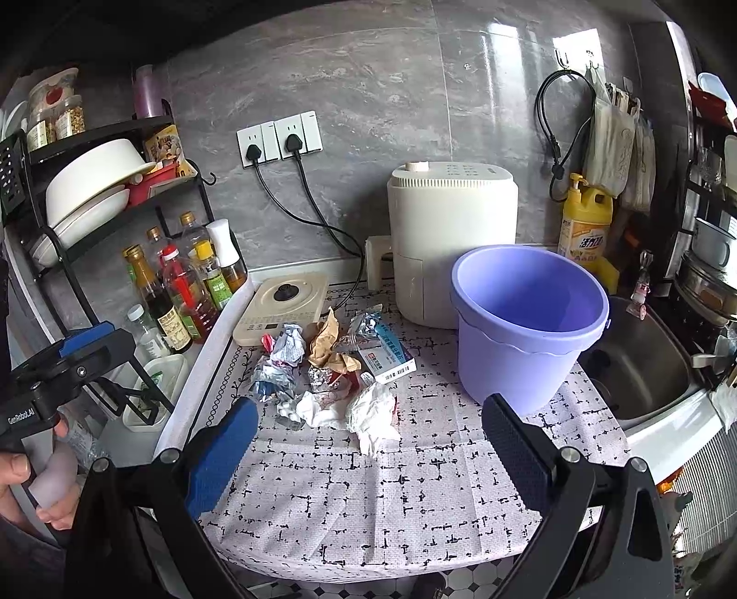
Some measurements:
which nearer pixel <471, 253> or the medicine box located at <387, 357> = pixel <471, 253>
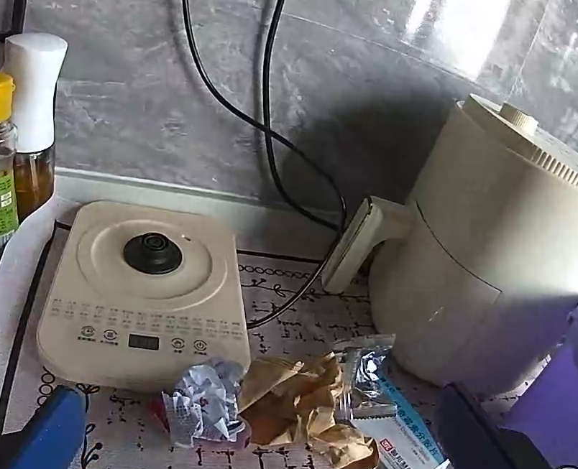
which nearer the silver foil wrapper located at <367, 373> or the crumpled white-and-blue paper located at <205, 405> = the crumpled white-and-blue paper
